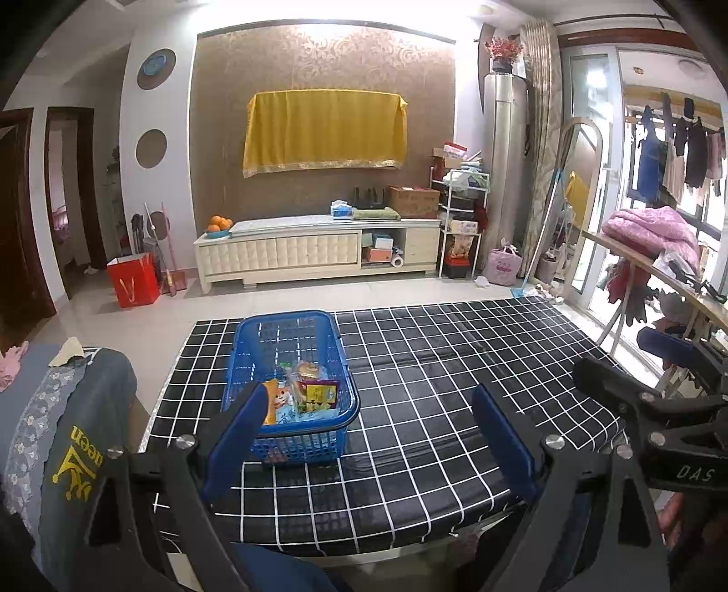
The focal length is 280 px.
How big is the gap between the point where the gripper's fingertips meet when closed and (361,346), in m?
0.523

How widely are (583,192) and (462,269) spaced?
2.017 metres

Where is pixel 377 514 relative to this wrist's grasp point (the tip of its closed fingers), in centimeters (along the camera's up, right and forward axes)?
(-25.3, 1.3, 17.5)

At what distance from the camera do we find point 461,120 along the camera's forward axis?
6.202 feet

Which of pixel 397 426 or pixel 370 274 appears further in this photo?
pixel 370 274

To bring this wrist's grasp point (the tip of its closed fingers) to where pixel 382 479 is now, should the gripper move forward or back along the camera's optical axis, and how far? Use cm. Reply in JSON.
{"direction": "forward", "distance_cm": 22.8}

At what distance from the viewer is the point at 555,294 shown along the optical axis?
1913 millimetres

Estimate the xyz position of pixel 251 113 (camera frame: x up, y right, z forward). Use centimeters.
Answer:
(133.8, -81.5, 147.8)

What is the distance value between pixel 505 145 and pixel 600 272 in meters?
1.216

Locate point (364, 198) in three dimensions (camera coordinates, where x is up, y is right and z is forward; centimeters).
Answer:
(82.5, -2.9, 204.6)

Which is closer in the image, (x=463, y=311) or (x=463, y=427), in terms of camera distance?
(x=463, y=427)

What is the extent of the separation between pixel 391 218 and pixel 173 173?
1.729 m

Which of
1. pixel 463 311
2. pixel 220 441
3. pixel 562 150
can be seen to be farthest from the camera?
pixel 562 150

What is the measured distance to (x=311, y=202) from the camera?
2.000m

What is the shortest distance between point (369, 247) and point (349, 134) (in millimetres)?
872

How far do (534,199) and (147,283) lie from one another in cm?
306.3

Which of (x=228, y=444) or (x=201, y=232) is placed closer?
(x=228, y=444)

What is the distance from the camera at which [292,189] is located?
1.918 meters

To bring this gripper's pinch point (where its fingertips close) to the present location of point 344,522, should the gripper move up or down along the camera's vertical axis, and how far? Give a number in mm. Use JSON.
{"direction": "down", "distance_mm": 258}

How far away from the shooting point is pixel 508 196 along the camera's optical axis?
1882 millimetres

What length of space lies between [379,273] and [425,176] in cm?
90.9

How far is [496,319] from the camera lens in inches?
30.33

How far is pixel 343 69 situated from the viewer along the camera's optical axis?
1.531 meters

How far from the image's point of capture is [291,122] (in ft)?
5.276

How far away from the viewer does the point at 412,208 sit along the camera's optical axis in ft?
6.340

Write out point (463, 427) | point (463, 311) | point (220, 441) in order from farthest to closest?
point (463, 311), point (463, 427), point (220, 441)

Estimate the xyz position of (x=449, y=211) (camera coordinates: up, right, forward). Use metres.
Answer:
(0.683, 0.589, 1.884)
